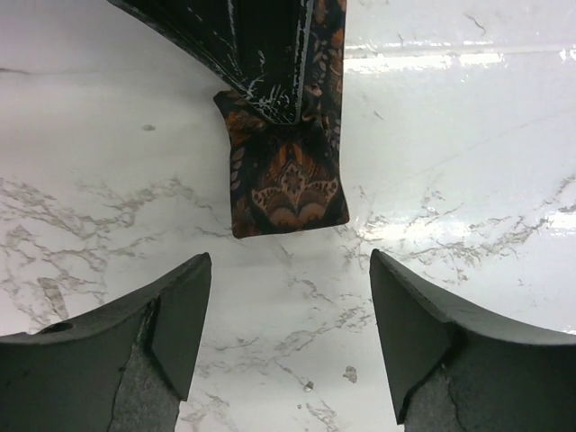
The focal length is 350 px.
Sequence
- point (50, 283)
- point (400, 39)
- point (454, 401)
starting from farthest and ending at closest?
point (50, 283)
point (400, 39)
point (454, 401)

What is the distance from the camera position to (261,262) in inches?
7.31

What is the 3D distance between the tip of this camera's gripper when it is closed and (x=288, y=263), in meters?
0.037

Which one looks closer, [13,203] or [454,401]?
[454,401]

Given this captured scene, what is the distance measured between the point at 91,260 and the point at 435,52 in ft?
0.661

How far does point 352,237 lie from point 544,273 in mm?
107

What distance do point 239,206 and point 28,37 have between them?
0.417ft

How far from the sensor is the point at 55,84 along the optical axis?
167 millimetres

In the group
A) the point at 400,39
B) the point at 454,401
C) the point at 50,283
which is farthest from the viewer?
the point at 50,283

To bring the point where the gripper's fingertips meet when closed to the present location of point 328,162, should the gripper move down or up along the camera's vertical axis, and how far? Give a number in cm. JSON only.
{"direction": "up", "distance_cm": 4.2}

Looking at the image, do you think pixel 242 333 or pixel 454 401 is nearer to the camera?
pixel 454 401

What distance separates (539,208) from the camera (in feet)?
0.598

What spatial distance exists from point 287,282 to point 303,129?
0.266ft

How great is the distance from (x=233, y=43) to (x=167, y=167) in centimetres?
7.9

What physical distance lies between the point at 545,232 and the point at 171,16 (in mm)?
200

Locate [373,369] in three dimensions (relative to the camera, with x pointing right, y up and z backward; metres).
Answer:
(0.046, -0.086, -0.199)

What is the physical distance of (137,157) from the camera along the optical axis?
174 mm

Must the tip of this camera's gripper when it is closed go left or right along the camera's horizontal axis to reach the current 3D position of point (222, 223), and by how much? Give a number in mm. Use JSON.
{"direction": "left", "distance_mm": 34}

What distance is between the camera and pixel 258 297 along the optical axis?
190 millimetres

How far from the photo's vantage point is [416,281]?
0.110 m

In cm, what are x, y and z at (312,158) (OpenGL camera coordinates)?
(0.8, 2.5, -15.0)

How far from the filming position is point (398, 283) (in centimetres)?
11.1

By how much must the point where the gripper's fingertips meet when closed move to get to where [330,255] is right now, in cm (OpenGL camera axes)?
(2.1, -0.1, -3.6)

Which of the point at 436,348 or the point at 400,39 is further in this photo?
the point at 400,39

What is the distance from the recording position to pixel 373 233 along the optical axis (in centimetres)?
18.4

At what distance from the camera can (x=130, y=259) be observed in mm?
184

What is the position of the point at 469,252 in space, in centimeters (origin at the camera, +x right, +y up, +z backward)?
(9.3, -1.9, -18.6)
